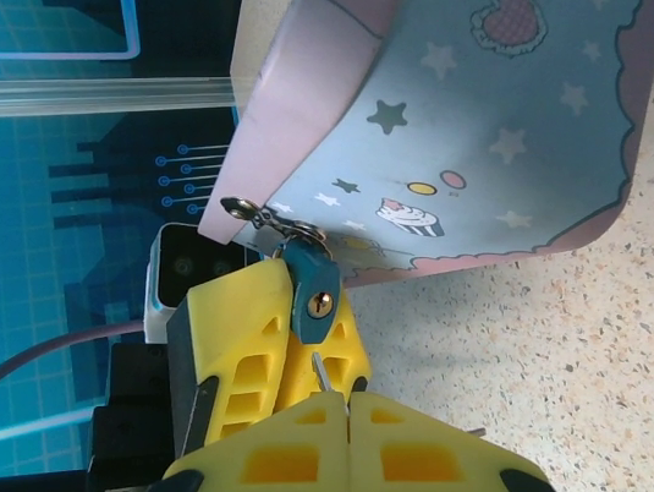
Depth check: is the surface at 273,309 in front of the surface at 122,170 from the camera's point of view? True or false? true
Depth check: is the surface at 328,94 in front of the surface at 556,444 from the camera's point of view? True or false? true
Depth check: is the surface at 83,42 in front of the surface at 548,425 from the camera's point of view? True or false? false
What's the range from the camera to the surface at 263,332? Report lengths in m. 0.138
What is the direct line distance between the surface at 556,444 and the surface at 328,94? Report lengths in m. 0.195
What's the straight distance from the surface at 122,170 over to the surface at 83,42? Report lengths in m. 0.200
